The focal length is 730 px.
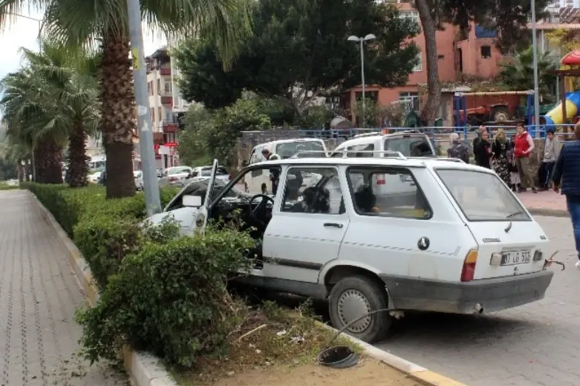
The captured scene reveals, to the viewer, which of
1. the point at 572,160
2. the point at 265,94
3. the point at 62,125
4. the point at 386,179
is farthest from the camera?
the point at 265,94

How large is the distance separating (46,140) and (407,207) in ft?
80.1

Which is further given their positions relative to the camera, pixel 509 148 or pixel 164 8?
pixel 509 148

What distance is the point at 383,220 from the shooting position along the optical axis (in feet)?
20.7

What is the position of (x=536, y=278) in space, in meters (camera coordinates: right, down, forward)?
(2.17, 0.75, 6.31)

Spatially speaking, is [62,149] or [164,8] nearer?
[164,8]

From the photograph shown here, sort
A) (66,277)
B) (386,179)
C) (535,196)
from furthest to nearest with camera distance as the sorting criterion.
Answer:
(535,196) → (66,277) → (386,179)

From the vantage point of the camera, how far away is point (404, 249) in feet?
19.9

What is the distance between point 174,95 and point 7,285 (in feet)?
228

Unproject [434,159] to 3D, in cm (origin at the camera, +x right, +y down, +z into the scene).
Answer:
(140, -33, 698)

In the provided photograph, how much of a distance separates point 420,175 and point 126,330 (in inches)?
108

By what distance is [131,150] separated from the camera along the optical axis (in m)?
13.8

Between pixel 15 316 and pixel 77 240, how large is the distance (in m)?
1.27

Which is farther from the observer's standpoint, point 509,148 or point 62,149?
point 62,149

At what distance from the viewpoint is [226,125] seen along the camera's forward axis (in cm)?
3713

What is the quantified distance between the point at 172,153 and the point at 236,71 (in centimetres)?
3878

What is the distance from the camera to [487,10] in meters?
32.0

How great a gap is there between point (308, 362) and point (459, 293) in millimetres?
1327

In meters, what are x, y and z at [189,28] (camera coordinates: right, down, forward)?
(-1.74, -2.86, 12.60)

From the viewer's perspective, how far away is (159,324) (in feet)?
17.9

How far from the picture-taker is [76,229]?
9.36 meters

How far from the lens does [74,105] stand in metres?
23.2

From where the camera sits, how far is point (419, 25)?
42.5 meters
